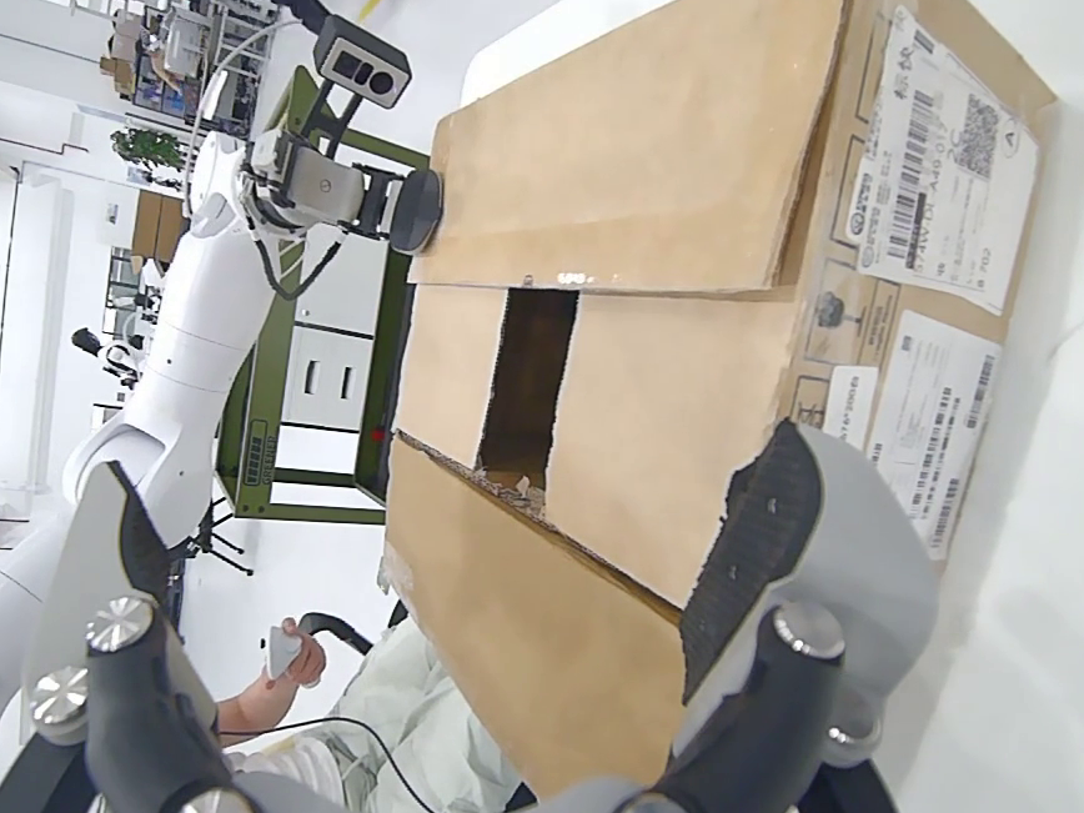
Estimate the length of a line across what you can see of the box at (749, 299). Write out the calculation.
Physical size: about 44.6 cm
Opposite edges: (391, 564), (1041, 83)
Size in pixels = sqrt((1041 - 391)^2 + (564 - 83)^2) = 809 px
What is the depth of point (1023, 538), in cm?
24.8
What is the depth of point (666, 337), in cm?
22.9
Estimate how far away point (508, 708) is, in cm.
31.2
